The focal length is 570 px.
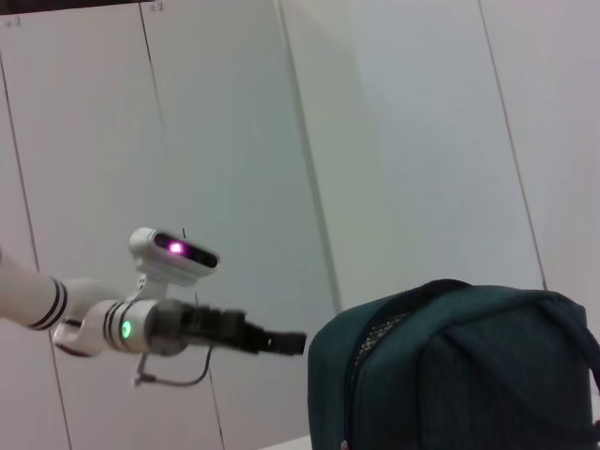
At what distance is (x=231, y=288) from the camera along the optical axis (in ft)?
4.911

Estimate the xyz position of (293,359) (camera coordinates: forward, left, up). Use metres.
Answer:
(1.500, 0.033, -0.349)

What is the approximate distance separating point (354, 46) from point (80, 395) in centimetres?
104.7

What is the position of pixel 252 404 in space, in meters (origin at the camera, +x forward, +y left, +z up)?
(1.473, 0.138, -0.458)

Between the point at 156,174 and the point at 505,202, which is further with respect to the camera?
the point at 156,174

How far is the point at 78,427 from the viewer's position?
1397 millimetres

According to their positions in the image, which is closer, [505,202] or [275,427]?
[505,202]

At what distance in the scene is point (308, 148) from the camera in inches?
60.95

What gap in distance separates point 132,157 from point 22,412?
680 millimetres

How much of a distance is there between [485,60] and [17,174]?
3.858 ft

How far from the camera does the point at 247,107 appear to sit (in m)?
1.548

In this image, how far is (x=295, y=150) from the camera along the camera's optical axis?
155.4 centimetres

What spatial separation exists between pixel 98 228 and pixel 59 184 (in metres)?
0.149

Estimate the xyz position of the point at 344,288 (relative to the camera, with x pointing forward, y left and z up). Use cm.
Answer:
(146.2, -9.9, -15.7)

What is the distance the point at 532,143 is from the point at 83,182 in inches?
44.40

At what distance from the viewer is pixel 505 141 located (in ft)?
2.603

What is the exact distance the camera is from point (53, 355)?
141.7 cm

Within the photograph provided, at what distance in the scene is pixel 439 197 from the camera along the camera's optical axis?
96.3 cm

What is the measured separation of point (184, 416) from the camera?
1444mm

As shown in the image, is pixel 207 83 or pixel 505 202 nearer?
pixel 505 202

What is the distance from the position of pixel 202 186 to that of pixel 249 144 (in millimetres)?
171
